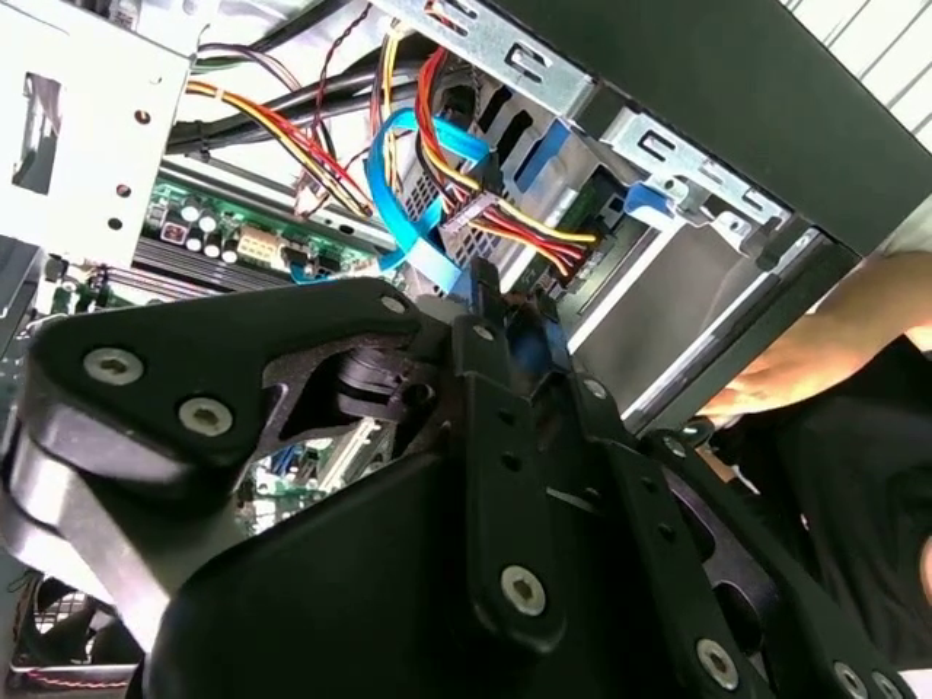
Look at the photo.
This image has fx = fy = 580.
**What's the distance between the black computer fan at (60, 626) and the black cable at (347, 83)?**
roughly 33.7 cm

